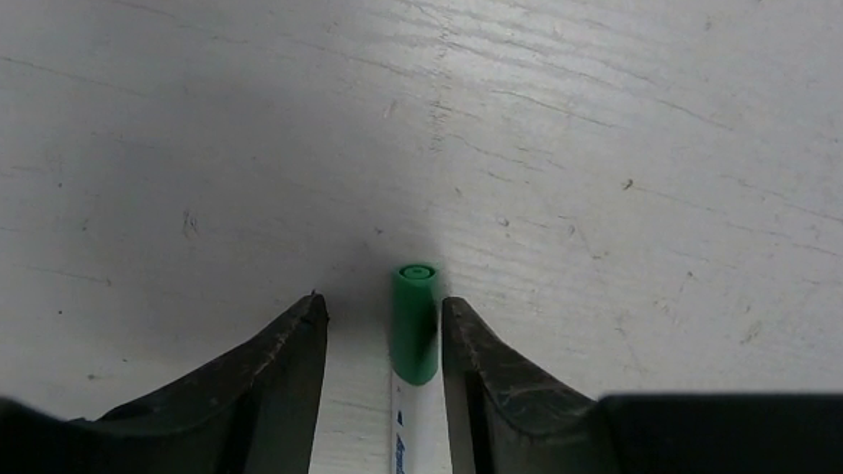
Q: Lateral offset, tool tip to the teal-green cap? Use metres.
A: right: 0.009 meters
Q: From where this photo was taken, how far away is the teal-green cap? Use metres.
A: 0.144 meters
